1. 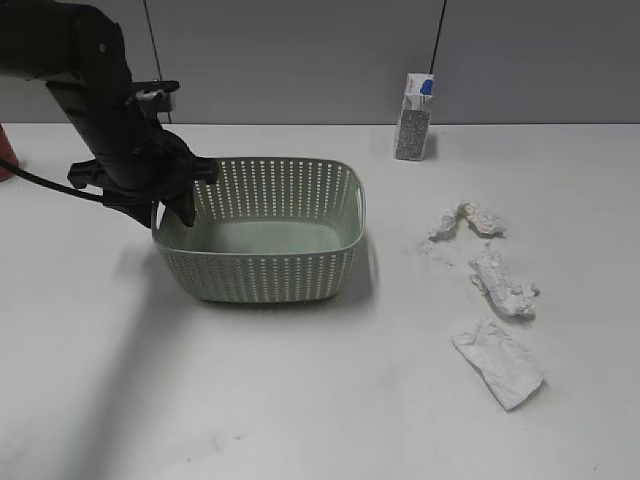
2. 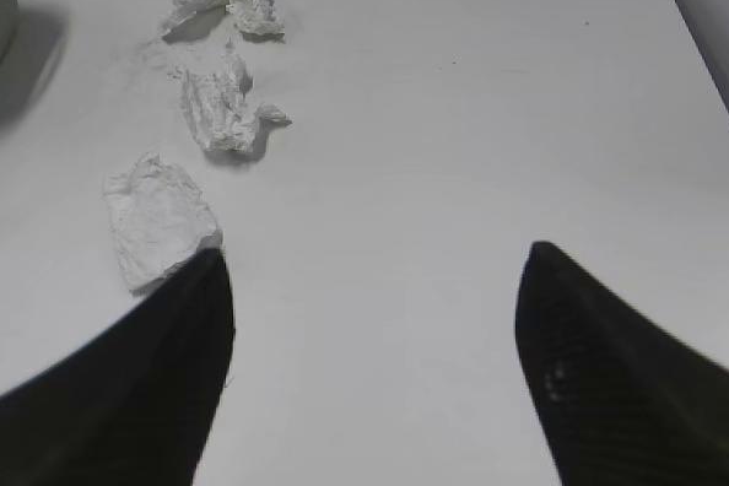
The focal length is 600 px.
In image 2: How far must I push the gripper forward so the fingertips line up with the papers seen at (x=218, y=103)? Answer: It's 11.4 in.
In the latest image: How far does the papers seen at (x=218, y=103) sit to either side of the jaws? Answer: 4.0 in left, approximately.
